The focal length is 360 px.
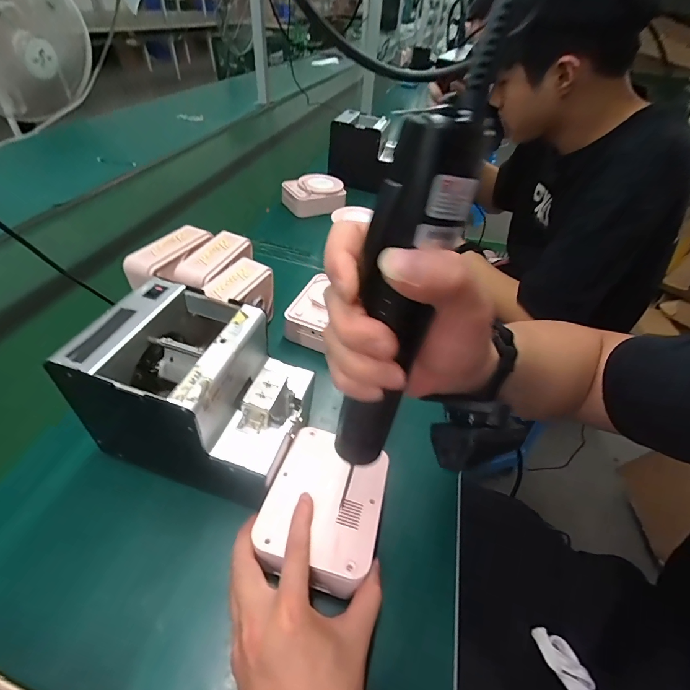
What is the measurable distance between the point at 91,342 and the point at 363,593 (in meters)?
0.29

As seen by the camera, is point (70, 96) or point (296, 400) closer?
point (296, 400)

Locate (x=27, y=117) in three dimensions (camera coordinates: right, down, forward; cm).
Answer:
(-101.9, -73.1, 114.6)

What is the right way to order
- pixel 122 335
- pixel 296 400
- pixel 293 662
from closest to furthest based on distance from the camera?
pixel 293 662, pixel 122 335, pixel 296 400

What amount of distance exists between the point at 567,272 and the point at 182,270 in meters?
0.56

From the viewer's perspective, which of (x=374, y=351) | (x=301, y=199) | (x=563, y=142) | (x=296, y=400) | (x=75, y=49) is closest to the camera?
(x=374, y=351)

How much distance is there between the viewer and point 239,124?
1415 mm

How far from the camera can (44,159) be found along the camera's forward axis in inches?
40.19

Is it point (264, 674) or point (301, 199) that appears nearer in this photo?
point (264, 674)

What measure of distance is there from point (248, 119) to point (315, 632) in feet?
5.26

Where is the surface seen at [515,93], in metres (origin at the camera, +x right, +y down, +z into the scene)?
(0.260, -0.382, 0.543)

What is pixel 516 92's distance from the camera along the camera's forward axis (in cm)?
54.0

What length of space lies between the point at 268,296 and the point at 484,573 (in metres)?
0.45

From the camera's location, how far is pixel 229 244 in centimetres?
50.0

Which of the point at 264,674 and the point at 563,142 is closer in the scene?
the point at 264,674

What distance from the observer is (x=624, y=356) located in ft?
1.00

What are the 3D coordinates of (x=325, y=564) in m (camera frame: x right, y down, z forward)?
(-0.015, 0.168, 0.272)

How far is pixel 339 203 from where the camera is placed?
2.616ft

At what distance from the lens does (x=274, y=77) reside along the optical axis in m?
1.40

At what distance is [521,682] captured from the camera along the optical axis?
0.37 m

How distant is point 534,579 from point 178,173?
1.40m

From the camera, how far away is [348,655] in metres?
0.23

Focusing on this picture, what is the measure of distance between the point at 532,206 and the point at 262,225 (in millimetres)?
695
